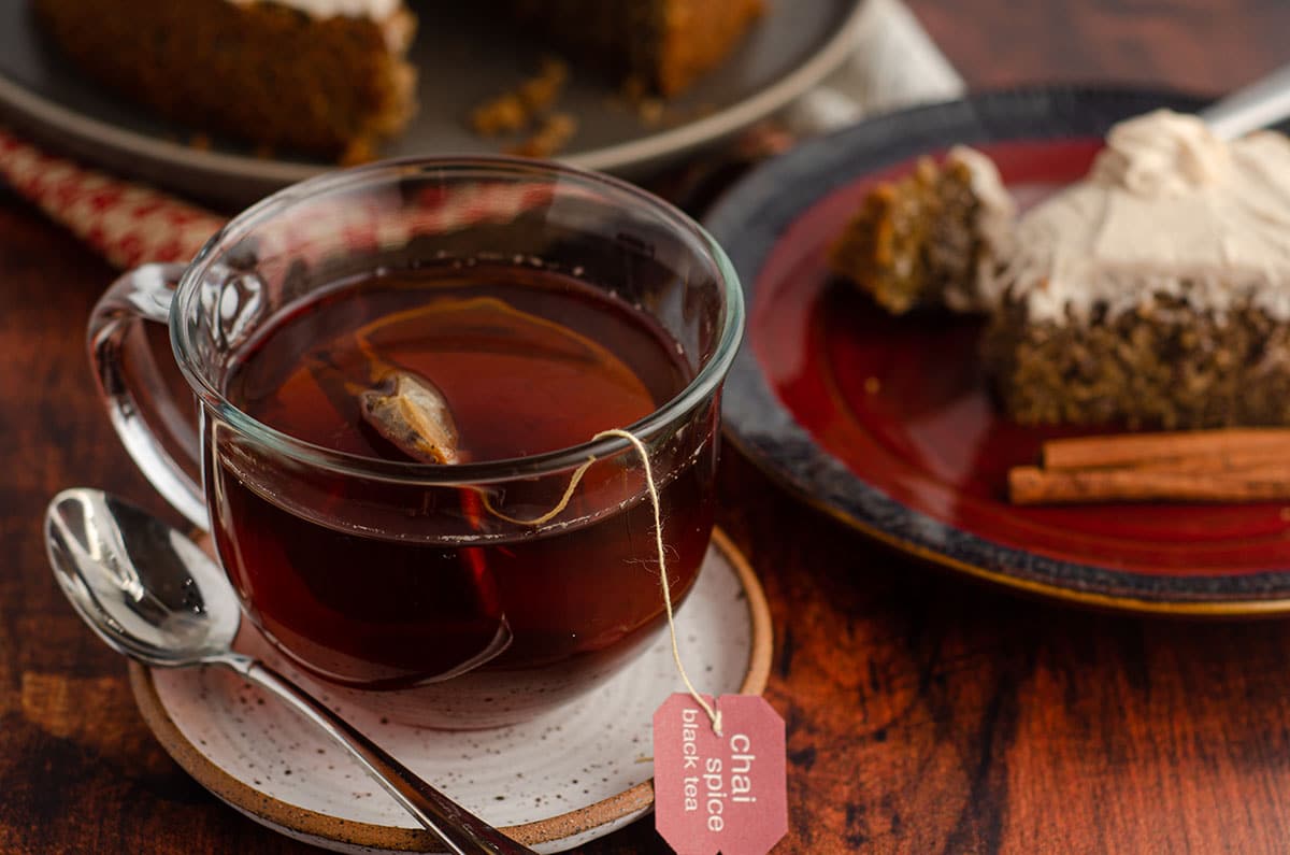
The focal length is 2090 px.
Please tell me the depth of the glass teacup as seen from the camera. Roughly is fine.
roughly 0.35 metres
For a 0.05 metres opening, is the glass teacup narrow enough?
no
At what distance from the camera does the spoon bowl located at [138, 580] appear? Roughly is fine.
roughly 0.41 metres
